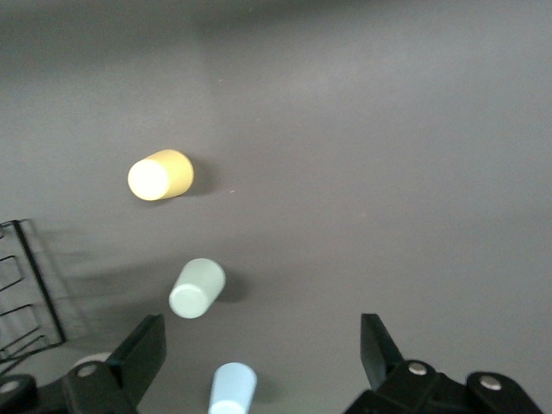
With the yellow cup seen at (160, 175) set to zero depth, the blue cup seen at (234, 388) sits at 0.10 metres.
With point (69, 378) set to zero depth, point (164, 220) sits at 0.45 metres.
The distance from the camera to point (123, 44) is 0.50 metres.
The camera is separated from the grey-green cup seen at (196, 288) by 0.49 metres.
The distance between the lens and point (276, 19) is 0.48 metres.
